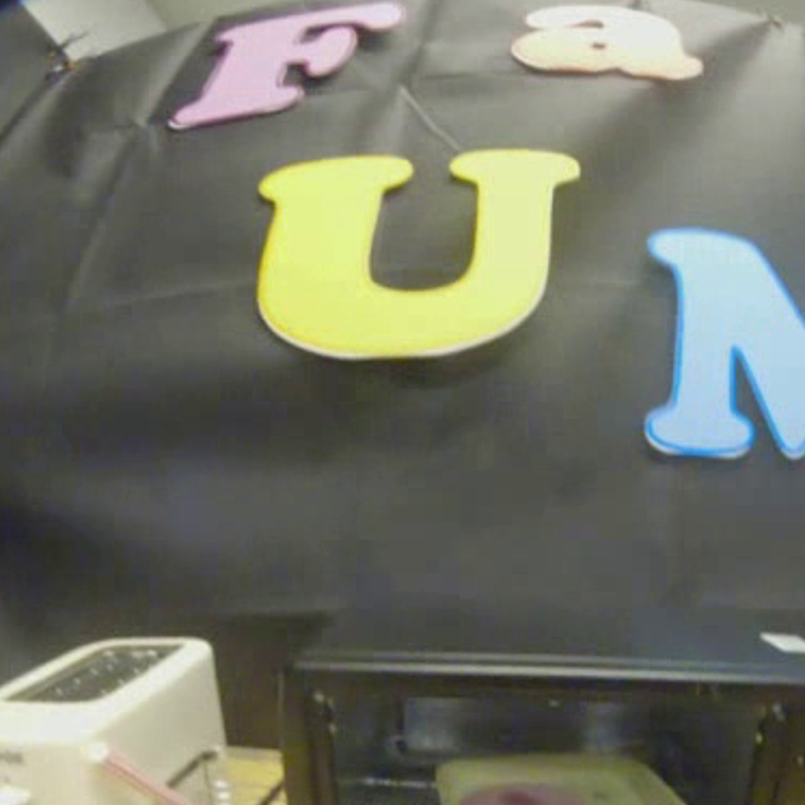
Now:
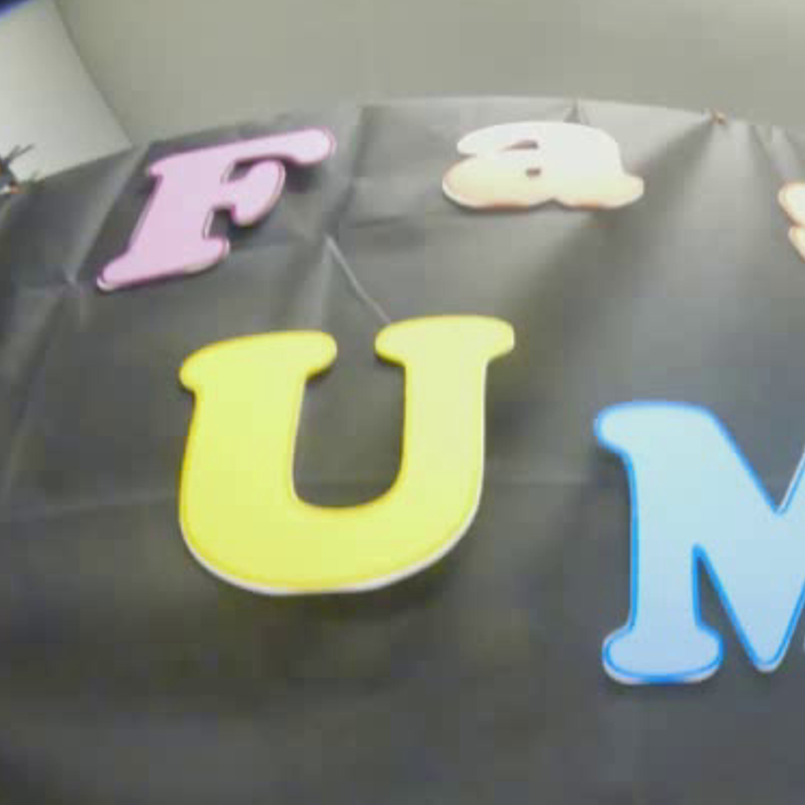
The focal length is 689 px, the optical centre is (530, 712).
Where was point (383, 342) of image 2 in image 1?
[457, 165]
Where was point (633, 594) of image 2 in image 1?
[676, 380]
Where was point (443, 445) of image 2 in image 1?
[512, 244]
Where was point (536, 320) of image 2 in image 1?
[597, 160]
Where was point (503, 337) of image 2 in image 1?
[570, 167]
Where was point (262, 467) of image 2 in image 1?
[339, 256]
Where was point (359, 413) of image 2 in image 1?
[431, 221]
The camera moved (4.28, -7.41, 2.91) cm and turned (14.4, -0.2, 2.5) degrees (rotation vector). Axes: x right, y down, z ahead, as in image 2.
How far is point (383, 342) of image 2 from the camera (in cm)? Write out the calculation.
Match in image 1: (457, 165)
Lens distortion: too large to triangulate
Depth by eye ~ 64.2 cm
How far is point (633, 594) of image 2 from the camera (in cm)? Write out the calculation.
Match in image 1: (676, 380)
Lens distortion: too large to triangulate
Depth by eye ~ 68.5 cm
